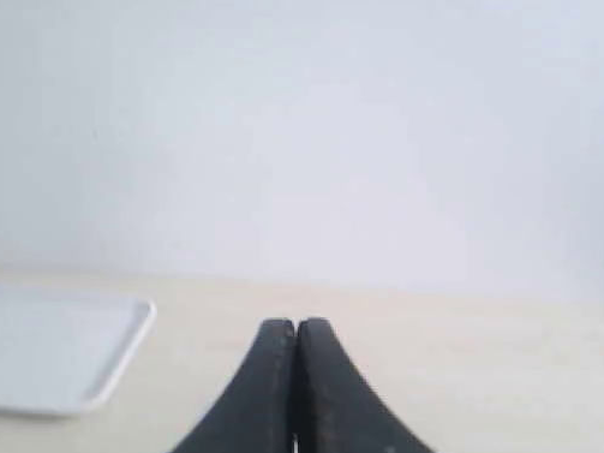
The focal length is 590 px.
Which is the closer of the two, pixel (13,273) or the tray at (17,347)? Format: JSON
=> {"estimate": "tray at (17,347)"}
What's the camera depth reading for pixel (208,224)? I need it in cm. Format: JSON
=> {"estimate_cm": 64.0}
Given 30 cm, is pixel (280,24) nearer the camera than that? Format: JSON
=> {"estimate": false}
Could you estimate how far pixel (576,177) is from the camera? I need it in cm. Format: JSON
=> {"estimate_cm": 62.2}
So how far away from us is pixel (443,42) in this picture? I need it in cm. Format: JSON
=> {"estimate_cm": 56.6}
